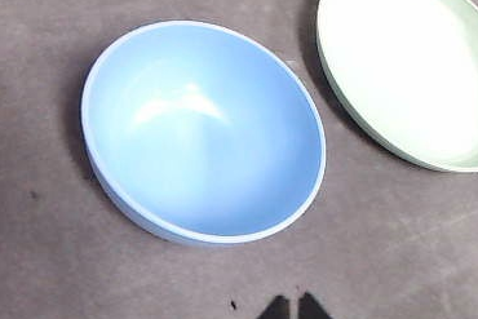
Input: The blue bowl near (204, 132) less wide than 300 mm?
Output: yes
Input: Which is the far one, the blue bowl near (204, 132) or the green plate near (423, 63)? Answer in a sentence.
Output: The more distant is the green plate.
